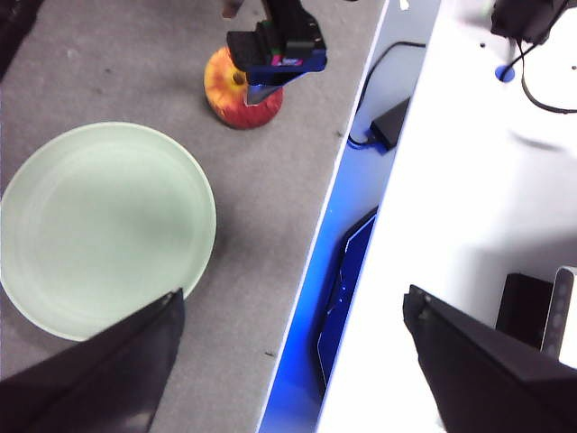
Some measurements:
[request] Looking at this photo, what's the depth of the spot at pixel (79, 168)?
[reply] The depth is 39.3 centimeters.
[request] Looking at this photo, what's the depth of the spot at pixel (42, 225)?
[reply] The depth is 38.4 centimeters.
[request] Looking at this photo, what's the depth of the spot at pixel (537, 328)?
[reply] The depth is 35.7 centimeters.
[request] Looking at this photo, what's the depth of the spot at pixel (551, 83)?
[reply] The depth is 40.4 centimeters.
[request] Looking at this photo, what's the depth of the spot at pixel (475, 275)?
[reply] The depth is 37.4 centimeters.
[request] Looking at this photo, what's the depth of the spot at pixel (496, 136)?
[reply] The depth is 39.5 centimeters.
